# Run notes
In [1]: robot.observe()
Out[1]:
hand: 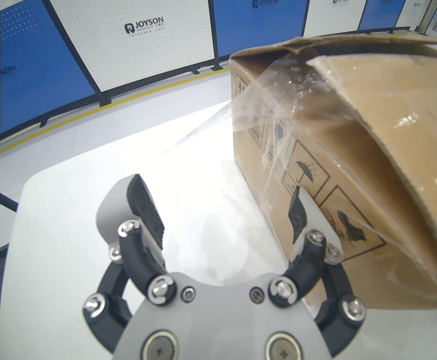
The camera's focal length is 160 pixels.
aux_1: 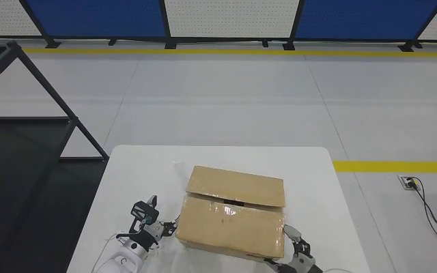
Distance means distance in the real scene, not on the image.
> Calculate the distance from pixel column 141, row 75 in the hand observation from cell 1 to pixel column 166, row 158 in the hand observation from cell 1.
217.4cm.
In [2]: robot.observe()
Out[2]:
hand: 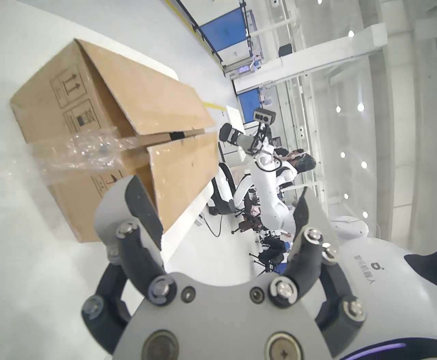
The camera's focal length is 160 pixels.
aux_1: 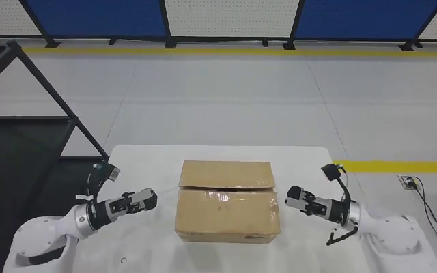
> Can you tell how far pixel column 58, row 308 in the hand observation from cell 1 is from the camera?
18.3cm.
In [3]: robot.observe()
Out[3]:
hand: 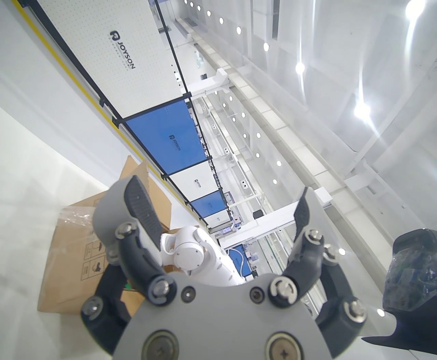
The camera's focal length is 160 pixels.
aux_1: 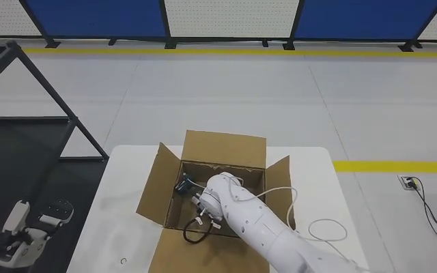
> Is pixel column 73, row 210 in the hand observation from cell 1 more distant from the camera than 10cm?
Yes.
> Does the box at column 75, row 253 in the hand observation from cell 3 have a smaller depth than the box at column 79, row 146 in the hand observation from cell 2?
No.
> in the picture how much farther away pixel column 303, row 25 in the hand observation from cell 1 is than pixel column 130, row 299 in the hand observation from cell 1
208.9cm.
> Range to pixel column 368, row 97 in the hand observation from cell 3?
411.2cm.
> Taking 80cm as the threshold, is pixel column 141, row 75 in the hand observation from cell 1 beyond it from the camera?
Yes.
